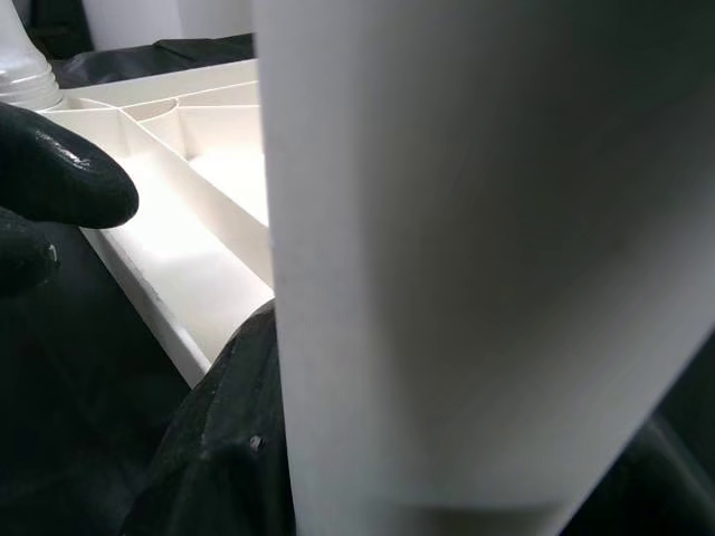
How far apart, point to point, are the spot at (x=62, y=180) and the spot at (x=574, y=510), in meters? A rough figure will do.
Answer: around 0.13 meters
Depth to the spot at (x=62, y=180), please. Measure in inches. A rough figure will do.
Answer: around 4 inches
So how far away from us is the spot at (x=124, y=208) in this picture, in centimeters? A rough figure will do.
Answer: around 12 centimeters
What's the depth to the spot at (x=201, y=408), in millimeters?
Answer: around 61 millimeters
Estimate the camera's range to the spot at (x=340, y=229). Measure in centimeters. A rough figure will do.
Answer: around 5 centimeters
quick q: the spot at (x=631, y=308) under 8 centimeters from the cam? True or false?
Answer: true
